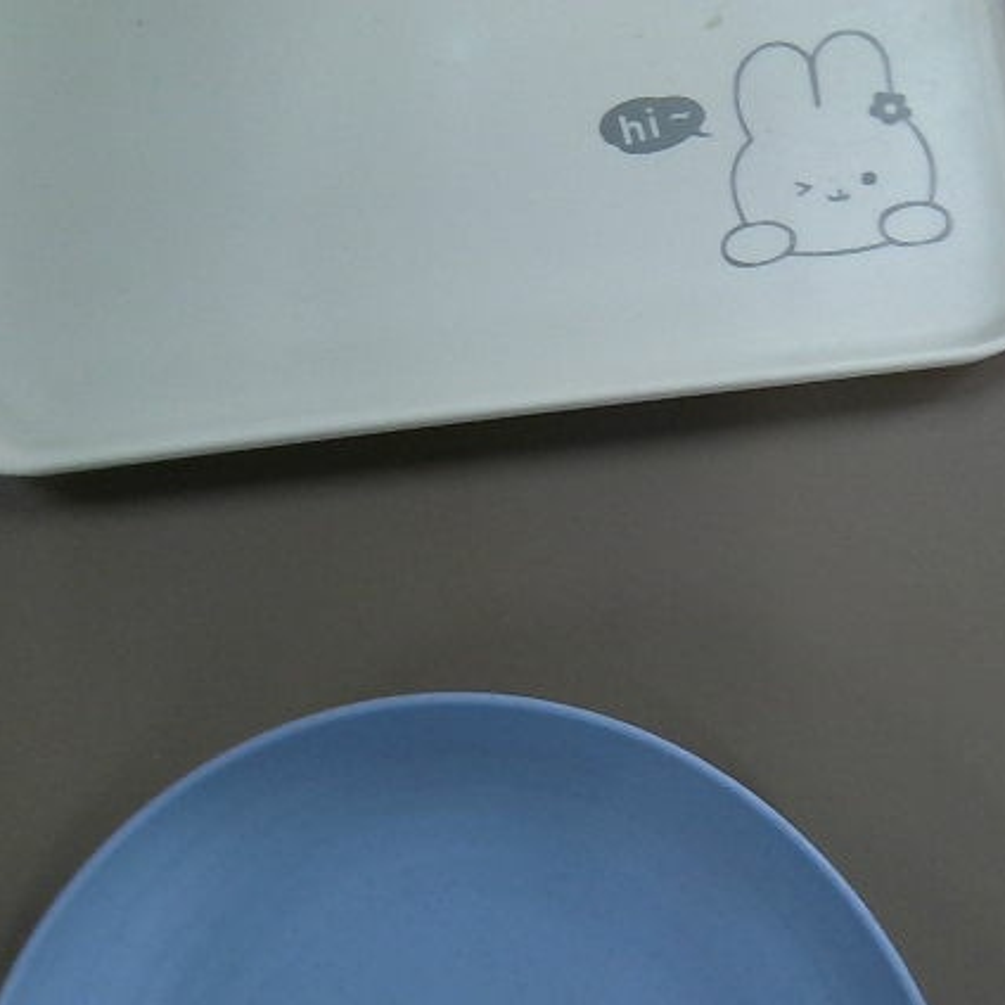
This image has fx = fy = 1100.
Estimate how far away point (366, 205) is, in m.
0.298
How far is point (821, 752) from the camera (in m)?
0.269
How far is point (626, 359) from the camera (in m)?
0.286
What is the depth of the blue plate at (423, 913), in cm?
24.2
